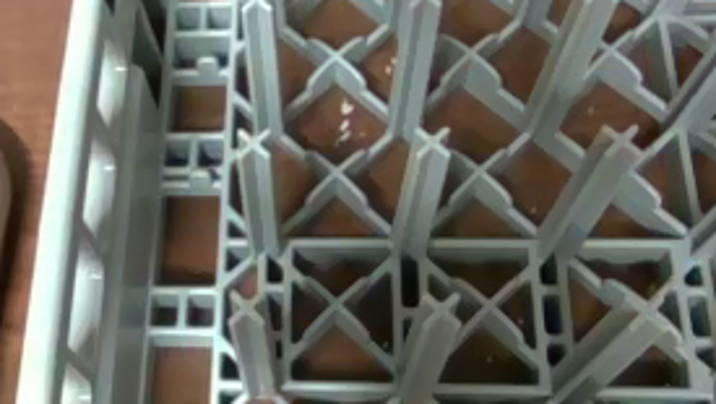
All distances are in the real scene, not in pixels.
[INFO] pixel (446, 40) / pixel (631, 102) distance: 76 mm
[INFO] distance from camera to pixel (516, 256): 323 mm
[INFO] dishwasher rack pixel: (433, 342)
